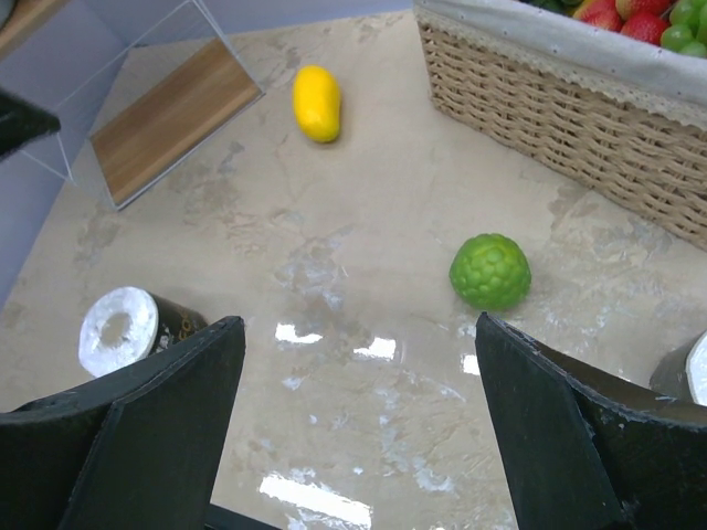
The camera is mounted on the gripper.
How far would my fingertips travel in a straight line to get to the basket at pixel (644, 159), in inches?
14 inches
